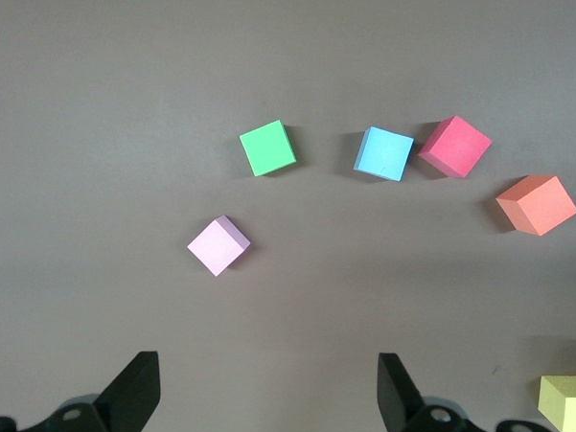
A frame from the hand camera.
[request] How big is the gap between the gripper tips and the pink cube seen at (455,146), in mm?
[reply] 447
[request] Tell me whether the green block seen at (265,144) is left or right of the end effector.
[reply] left
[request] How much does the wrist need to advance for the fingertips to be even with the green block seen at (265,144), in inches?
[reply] 14.3
